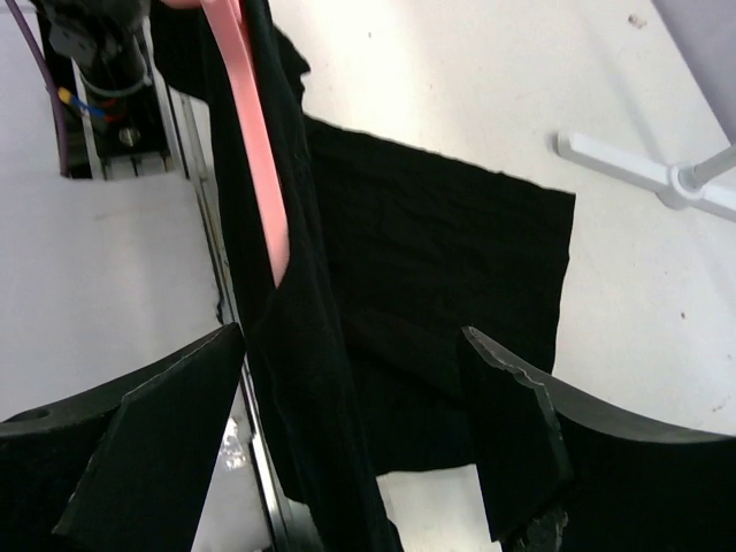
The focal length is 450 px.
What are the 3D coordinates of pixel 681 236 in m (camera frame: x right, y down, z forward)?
(0.413, -0.061, 0.588)

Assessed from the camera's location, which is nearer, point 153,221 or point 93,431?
point 93,431

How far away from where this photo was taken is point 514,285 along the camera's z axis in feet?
1.68

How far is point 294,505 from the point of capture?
0.41 metres

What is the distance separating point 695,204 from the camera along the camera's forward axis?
1.956ft

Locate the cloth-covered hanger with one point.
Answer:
(247, 128)

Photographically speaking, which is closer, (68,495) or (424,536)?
(68,495)

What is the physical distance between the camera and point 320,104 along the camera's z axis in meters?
0.54

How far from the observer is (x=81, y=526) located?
67 millimetres

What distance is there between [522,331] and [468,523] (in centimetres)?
20.4

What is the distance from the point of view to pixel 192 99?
513 mm

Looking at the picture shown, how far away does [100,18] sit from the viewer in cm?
37.3

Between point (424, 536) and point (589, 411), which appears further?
point (424, 536)

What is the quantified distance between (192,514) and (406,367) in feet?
1.14

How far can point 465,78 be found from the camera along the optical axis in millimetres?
594

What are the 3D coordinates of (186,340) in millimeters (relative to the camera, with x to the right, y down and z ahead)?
(-173, 55, 429)

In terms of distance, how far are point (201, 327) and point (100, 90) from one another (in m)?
0.27

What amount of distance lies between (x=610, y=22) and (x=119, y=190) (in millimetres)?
734
